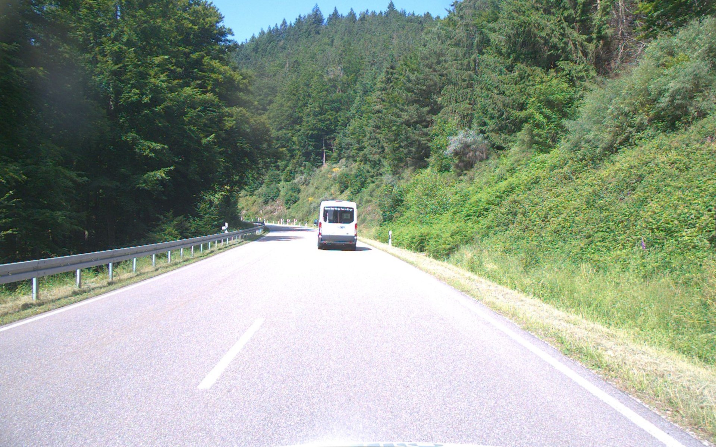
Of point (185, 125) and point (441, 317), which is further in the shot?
point (185, 125)

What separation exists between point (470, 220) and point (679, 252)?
18.4 metres

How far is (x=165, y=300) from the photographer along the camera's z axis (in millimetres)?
11755

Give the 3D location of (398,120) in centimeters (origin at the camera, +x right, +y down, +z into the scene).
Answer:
(425, -1159, 7337)

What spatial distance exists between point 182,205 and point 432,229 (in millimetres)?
40384

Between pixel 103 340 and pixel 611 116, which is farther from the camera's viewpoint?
pixel 611 116

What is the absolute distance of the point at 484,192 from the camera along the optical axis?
108ft

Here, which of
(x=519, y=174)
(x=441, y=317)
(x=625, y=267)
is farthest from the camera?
(x=519, y=174)

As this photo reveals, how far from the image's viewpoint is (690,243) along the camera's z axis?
11880mm

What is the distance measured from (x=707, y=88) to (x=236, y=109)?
186 ft

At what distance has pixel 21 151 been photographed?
2795cm

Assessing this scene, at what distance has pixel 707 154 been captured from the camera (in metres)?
15.9

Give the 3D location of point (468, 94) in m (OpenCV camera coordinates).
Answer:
(11.21, -12.77, 64.41)

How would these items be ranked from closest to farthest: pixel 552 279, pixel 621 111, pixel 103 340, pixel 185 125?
pixel 103 340
pixel 552 279
pixel 621 111
pixel 185 125

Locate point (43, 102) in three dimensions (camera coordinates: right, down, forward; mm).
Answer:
(-15576, -5454, 29231)

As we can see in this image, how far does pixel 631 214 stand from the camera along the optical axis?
15634mm

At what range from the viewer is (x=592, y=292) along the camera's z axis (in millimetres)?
12650

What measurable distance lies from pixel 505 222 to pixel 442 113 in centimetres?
4023

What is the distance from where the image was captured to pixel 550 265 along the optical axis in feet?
52.5

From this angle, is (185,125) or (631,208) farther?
(185,125)

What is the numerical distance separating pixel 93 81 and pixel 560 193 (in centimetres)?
4291

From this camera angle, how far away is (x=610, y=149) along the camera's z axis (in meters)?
23.4

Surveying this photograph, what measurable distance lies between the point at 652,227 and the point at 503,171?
69.1 feet
